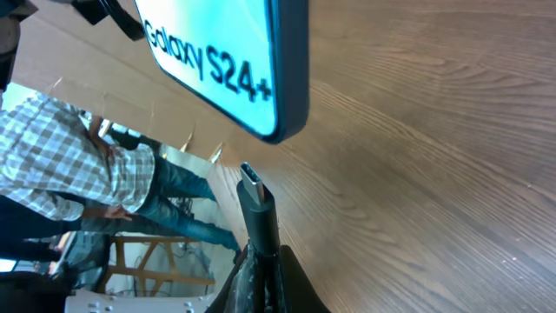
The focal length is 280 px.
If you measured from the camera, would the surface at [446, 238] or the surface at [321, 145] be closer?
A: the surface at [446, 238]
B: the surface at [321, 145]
A
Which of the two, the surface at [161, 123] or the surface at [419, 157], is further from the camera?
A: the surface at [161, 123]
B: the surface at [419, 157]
A
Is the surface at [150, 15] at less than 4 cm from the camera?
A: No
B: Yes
A
